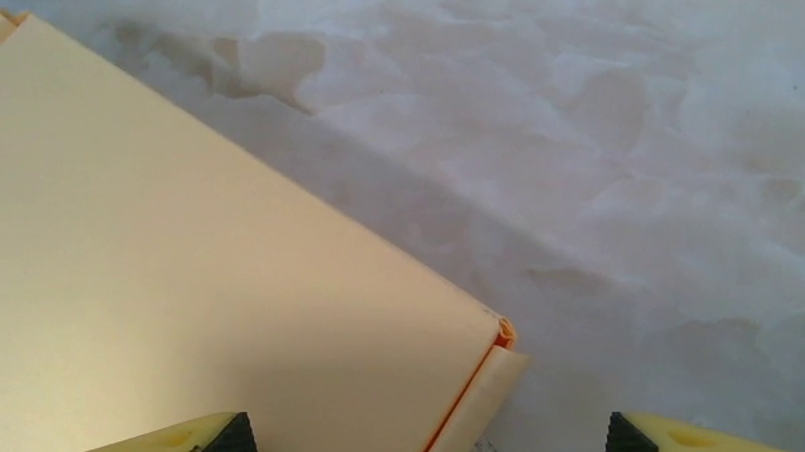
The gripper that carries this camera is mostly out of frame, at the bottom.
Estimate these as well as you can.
Measured along the approach axis, the fingertips are short of the box located at x=201, y=264 by 1.0 inches.
To center on the box located at x=201, y=264, the arm must translate left.
To point straight at the box located at x=201, y=264, the robot's hand shifts in its camera picture up.
